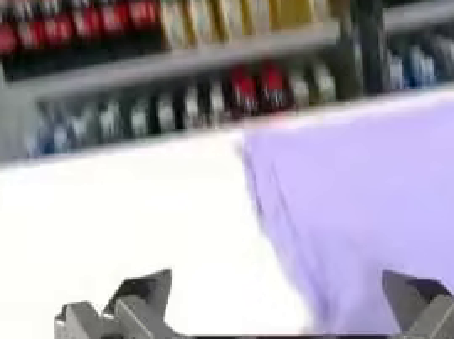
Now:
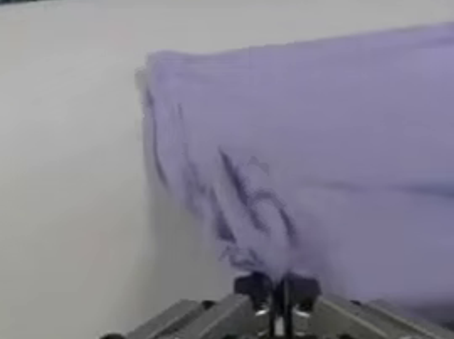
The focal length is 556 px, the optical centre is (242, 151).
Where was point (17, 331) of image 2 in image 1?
out of view
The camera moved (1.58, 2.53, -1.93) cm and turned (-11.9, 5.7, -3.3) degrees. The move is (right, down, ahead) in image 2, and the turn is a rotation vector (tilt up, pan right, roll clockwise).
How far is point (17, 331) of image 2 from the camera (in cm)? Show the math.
Match in image 1: out of view, so can't triangulate
Depth by eye: about 27.4 cm
